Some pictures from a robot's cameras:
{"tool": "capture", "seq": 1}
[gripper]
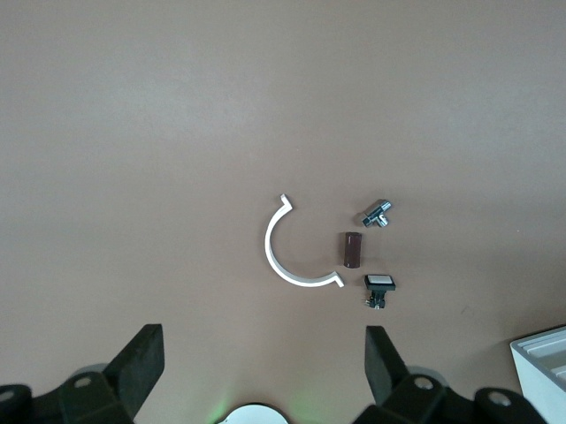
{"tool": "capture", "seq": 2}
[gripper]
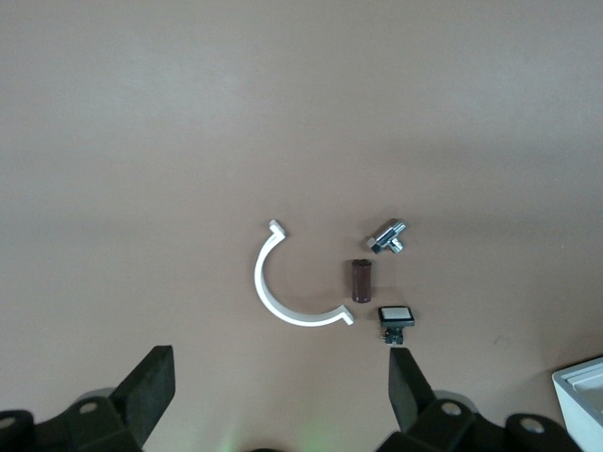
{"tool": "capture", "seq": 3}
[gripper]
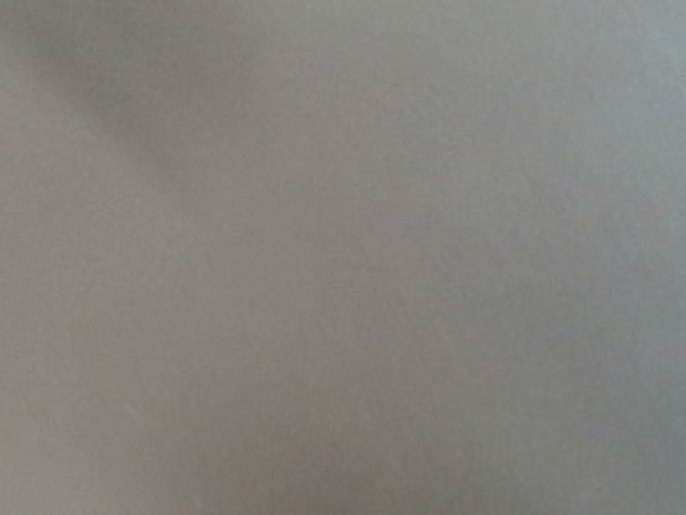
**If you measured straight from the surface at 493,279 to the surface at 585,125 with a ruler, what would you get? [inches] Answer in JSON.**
{"value_in": 1.9}

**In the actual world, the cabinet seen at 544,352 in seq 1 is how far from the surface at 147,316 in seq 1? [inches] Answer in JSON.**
{"value_in": 29.5}

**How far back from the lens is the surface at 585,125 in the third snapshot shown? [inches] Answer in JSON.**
{"value_in": 10.9}

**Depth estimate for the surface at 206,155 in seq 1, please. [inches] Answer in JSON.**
{"value_in": 23.9}

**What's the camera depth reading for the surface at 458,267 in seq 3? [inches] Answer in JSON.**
{"value_in": 11.5}

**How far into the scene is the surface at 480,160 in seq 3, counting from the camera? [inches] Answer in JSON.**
{"value_in": 11.0}

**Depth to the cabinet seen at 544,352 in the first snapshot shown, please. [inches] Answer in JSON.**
{"value_in": 24.5}

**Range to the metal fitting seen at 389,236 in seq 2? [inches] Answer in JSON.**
{"value_in": 20.5}

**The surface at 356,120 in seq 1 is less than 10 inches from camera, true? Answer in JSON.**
{"value": false}

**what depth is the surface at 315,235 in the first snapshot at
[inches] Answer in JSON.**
{"value_in": 24.8}

